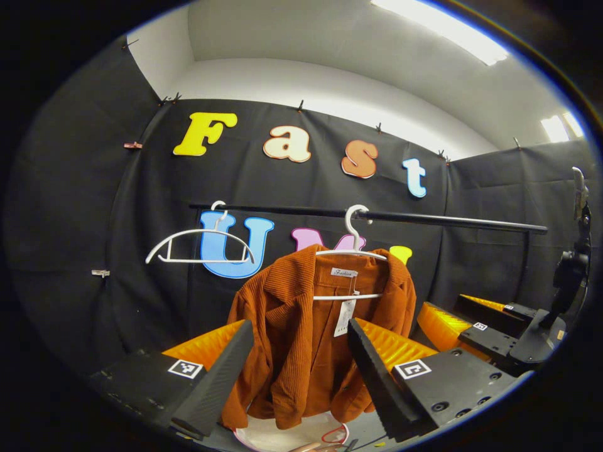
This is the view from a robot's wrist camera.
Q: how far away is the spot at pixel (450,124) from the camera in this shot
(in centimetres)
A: That's 155.0 centimetres.
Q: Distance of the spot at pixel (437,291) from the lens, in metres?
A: It's 0.900 metres away.
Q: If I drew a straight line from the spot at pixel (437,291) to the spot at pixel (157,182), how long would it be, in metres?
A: The distance is about 1.619 metres.
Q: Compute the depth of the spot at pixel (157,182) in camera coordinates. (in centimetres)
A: About 76.9 centimetres.
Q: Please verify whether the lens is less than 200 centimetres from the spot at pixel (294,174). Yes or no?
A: yes
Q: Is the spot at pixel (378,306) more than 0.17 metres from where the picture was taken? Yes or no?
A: yes
